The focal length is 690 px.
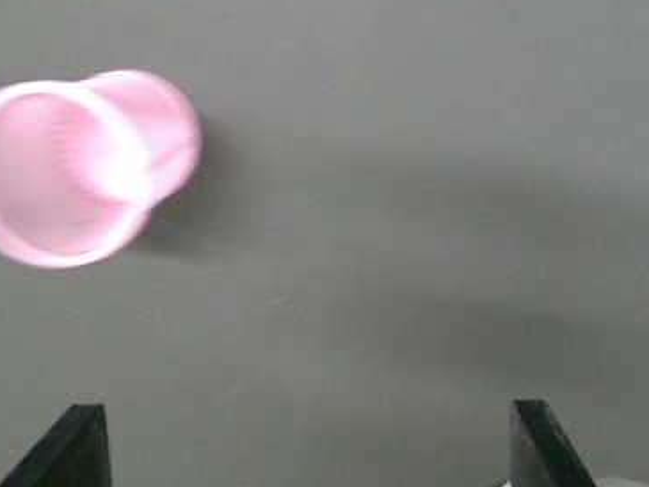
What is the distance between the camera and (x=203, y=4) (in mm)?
386

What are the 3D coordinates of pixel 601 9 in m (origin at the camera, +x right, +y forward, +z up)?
(0.155, 0.367, 0.130)

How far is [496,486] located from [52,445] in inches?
15.39

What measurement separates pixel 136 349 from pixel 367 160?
0.642ft

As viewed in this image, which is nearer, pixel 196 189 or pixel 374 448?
pixel 196 189

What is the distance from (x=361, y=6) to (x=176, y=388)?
0.889 feet

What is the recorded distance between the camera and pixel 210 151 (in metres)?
0.41

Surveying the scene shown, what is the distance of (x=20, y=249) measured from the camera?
34.2 centimetres

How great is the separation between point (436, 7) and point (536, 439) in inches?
11.72

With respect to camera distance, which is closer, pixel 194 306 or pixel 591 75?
pixel 591 75

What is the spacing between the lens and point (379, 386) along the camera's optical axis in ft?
1.48

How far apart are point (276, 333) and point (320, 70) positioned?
16.8 cm

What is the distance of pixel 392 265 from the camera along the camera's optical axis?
0.42 meters

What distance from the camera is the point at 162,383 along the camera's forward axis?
0.47m

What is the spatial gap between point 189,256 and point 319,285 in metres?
0.08

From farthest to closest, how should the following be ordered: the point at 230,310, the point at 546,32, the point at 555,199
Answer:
1. the point at 230,310
2. the point at 555,199
3. the point at 546,32

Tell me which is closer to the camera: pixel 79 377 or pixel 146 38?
pixel 146 38

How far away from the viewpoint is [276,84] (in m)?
0.40

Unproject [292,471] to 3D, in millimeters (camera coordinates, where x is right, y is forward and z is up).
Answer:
(-21, 479, -153)

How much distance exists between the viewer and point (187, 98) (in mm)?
404

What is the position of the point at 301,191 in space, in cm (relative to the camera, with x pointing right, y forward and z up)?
(-1.4, 41.6, 3.2)

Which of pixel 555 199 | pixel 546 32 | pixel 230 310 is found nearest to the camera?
pixel 546 32

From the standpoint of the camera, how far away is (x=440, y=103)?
0.39m
